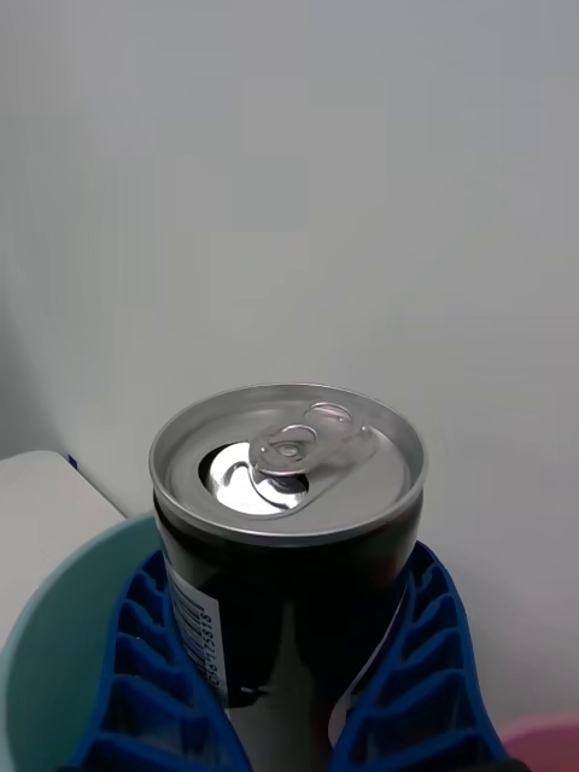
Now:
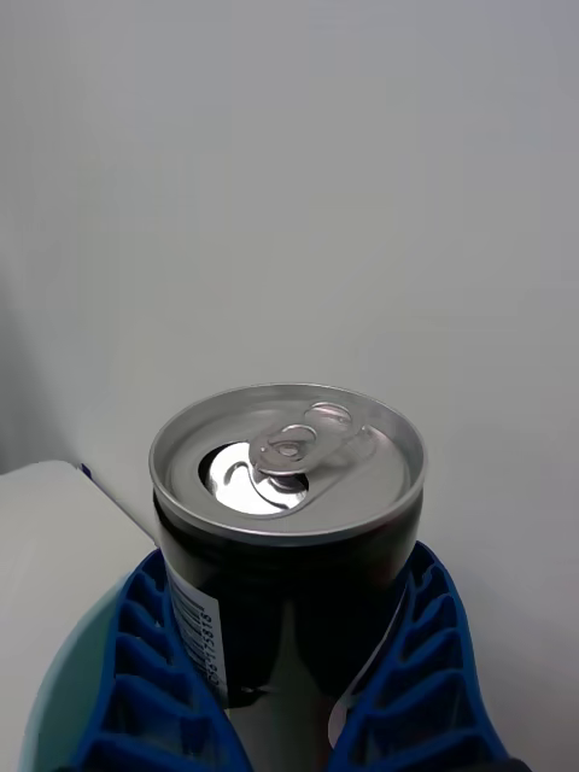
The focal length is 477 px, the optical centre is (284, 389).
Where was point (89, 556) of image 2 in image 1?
[72, 542]
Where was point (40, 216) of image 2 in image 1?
[39, 212]
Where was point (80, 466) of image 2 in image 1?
[67, 457]
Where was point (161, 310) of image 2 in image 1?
[149, 303]
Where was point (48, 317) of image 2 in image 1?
[43, 311]
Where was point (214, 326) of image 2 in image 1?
[198, 318]
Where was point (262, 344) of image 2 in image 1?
[241, 335]
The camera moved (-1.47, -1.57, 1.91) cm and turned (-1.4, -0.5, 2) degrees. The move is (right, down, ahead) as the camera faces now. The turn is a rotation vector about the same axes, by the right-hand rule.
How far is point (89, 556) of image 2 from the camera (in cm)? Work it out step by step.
In image 1: (72, 542)
Lens distortion: small
Without the rotation = (72, 542) rotated by (1.4, 0.5, -2) degrees = (84, 536)
Shift in y = 536 - 556 = -20 px
Pixels from centre = 536 - 389 = 147 px
Depth = (focal length * move down - pixels from centre * move ahead) / shift = (477 * (-1.57) - 147 * 1.91) / (-20) = (-748.89 - 280.77) / (-20) = -1029.66 / (-20) = 51.5 cm
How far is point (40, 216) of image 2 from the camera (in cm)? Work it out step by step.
In image 1: (39, 212)
Lens distortion: small
Without the rotation = (39, 212) rotated by (1.4, 0.5, -2) degrees = (36, 208)
Shift in y = 208 - 216 = -8 px, too small to triangulate
Estimated depth ~ 52.5 cm
